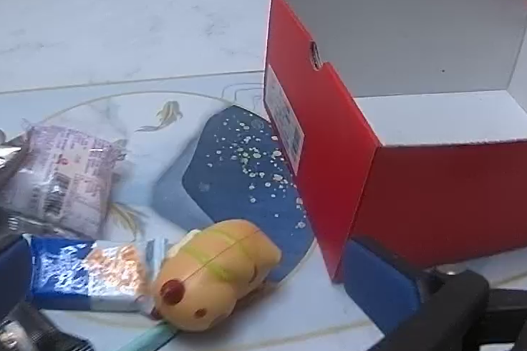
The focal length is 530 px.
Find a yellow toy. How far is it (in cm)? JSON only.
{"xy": [218, 272], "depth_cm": 26.7}
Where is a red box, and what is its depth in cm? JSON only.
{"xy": [475, 186], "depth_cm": 27.5}
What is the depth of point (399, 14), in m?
0.44
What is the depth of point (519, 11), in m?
0.45
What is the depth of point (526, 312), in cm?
7.6
